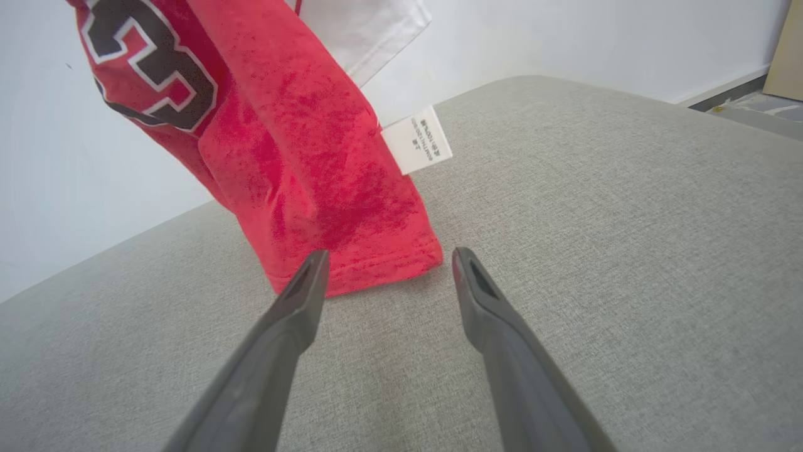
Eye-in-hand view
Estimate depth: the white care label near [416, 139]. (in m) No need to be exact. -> It's 0.15 m away.
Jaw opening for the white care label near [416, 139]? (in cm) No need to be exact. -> Maybe 3 cm.
